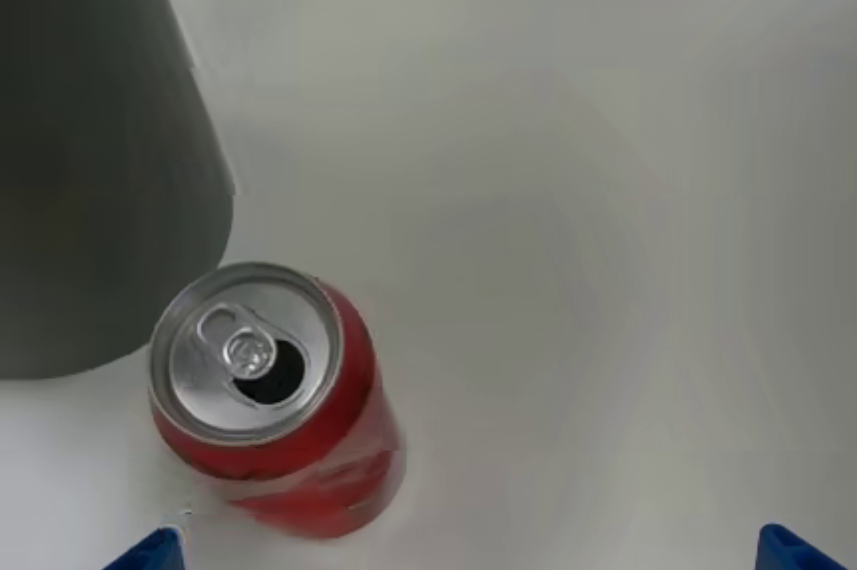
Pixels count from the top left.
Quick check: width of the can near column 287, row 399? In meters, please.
0.061

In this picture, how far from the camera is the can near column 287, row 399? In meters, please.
0.211

